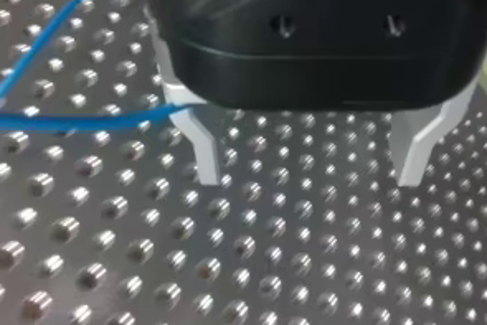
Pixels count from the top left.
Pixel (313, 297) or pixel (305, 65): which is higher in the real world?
Pixel (305, 65)

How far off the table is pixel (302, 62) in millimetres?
132 mm

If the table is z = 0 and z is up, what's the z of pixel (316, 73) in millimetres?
131 mm

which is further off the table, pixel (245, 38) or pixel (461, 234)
Pixel (245, 38)

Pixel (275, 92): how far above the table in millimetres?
123 mm

